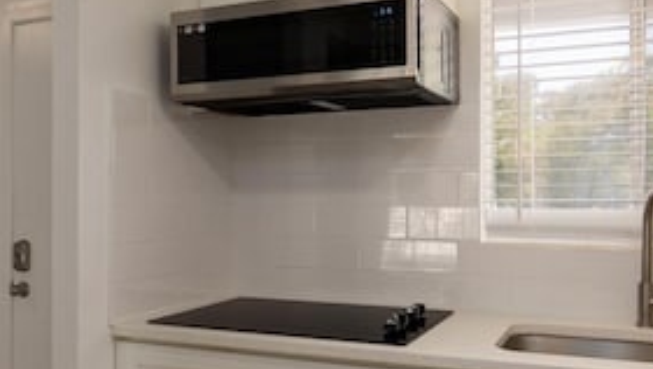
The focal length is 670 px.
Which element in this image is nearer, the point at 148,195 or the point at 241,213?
the point at 148,195

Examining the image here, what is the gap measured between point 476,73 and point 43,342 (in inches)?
73.7

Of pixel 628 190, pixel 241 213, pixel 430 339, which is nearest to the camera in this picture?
pixel 430 339

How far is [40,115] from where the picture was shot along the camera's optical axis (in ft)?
8.48

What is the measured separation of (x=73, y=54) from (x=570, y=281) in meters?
1.61

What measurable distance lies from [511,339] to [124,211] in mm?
1212

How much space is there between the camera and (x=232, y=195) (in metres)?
2.52

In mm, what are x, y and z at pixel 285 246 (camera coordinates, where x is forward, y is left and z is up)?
(2433, 151, -229)

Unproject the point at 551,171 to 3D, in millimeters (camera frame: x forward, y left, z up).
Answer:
(2163, -720, 38)

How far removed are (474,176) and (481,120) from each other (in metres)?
0.18

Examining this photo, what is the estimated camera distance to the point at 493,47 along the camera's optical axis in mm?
2246

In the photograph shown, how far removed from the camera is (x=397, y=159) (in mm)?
2298

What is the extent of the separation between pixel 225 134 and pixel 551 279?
126 cm

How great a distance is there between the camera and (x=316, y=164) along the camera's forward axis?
240 cm

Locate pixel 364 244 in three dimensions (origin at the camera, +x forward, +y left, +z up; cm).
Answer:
(233, -13, -21)

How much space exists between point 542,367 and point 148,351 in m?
1.08

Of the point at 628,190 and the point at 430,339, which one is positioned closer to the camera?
the point at 430,339

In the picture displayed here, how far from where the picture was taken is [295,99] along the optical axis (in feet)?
6.79

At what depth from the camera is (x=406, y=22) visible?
182 centimetres

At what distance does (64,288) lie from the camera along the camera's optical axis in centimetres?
184

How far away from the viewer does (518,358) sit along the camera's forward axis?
152 centimetres

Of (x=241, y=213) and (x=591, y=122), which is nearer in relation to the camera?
(x=591, y=122)

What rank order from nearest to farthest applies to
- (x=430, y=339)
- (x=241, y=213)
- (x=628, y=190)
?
(x=430, y=339) → (x=628, y=190) → (x=241, y=213)
